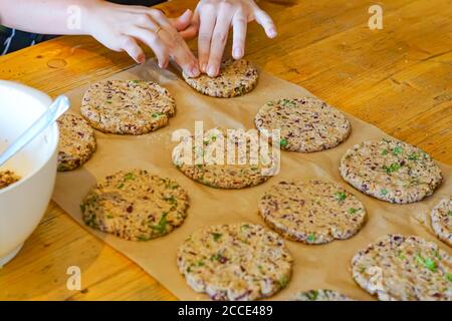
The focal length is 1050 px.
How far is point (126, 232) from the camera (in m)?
0.84
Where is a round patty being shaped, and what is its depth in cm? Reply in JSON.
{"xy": [235, 262], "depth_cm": 81.3}
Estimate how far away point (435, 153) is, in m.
0.96
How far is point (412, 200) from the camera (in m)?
0.90
